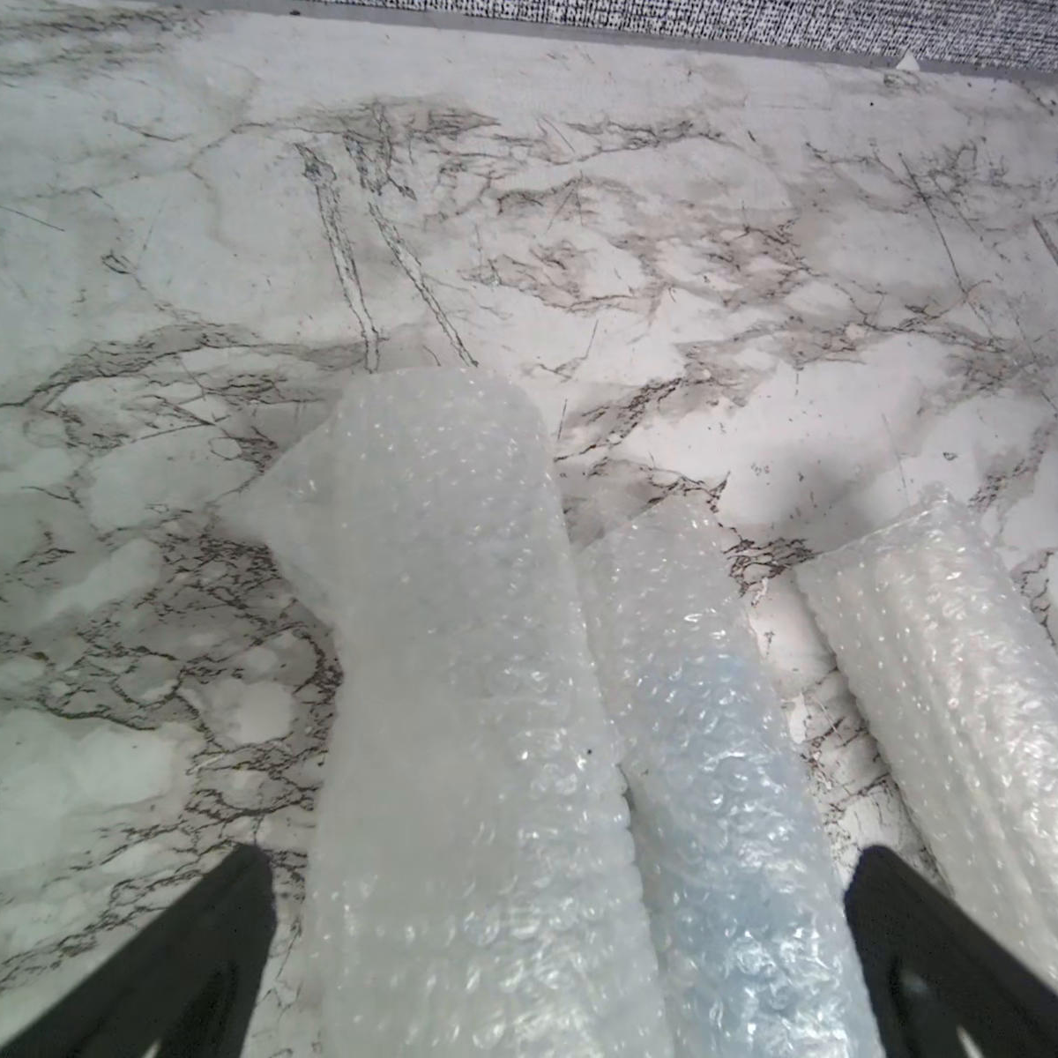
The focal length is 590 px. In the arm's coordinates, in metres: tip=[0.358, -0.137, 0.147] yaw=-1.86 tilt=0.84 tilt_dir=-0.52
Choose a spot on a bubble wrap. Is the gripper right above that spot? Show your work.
Bubble wrap: pixel (764, 989)
Spot straight below the gripper: (494, 834)
Error right in the image ≈ 0.082 m
Error up in the image ≈ -0.043 m
Image right, in the arm's axes = (cos(yaw), sin(yaw)) = (cos(-1.86), sin(-1.86)) = (-0.285, -0.958)
Image up, in the arm's axes = (-sin(yaw), cos(yaw)) = (0.958, -0.285)
Move = error right * image right + error up * image up = 0.082 * (-0.285, -0.958) + (-0.043) * (0.958, -0.285) = (-0.065, -0.066) m
New position = tip + move = (0.358, -0.137) + (-0.065, -0.066) = (0.293, -0.203) m
Distance to move = sqrt((-0.065)^2 + (-0.066)^2) = 0.093 m
Lined up (within 0.02 m)? 0.093 >= 0.02, so no
